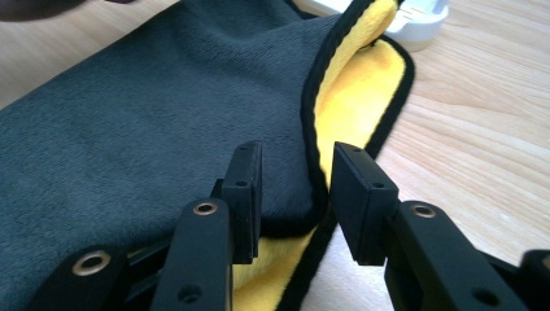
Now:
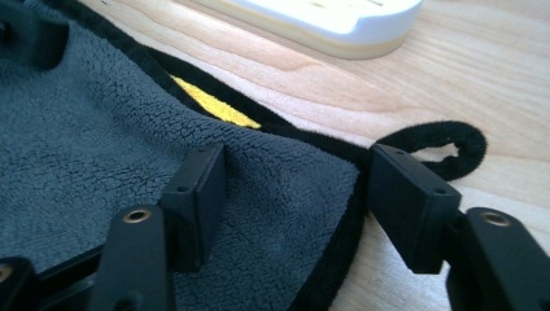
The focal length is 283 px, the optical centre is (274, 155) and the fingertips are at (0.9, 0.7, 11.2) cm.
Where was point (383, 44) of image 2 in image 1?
[417, 43]
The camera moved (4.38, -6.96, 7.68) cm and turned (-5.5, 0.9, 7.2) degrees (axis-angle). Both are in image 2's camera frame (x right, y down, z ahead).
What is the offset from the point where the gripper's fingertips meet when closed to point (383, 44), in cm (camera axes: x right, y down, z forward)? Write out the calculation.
Same point in image 1: (417, 43)
Lens distortion: small
Corrected for the turn = (417, 43) rotated by (5.5, -0.9, -7.2) degrees = (401, -7)
Parallax in y = -7 - 44 = -51 px
Pixels from centre = -7 - 155 = -162 px
Depth = (focal length × move down - pixels from centre × move ahead) / parallax = (283 × (-6.96) - (-162) × 7.68) / (-51) = (-1969.68 - (-1244.16)) / (-51) = -725.52 / (-51) = 14.2 cm
Right of the camera = (x - centre x) × depth / focal length = (383 - 274) × 14.2 / 283 = 5.5 cm
Down from the camera = (y - centre y) × depth / focal length = (44 - 155) × 14.2 / 283 = -5.6 cm
From the fingertips = (right, down, depth) - fingertips = (5.5, -5.6, 14.2) - (0.9, 0.7, 11.2) = (4.6, -6.3, 3.0) cm
Between the fingers? no
